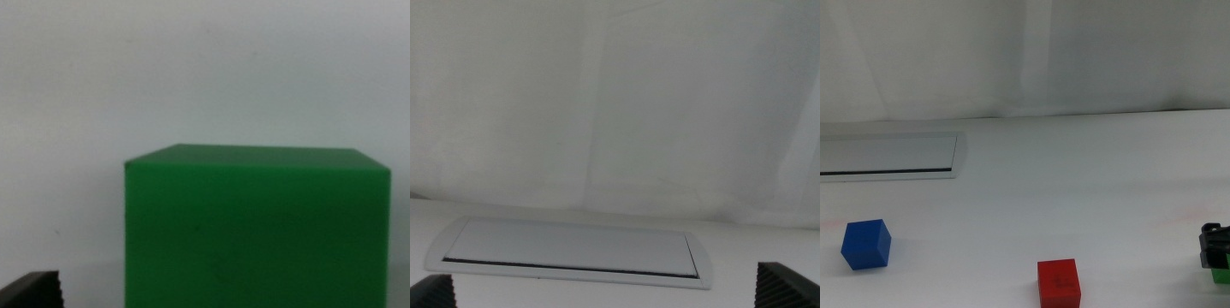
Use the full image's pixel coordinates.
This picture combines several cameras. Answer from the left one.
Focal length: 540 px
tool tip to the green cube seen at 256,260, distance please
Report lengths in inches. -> About 0.7 in from the green cube seen at 256,260.
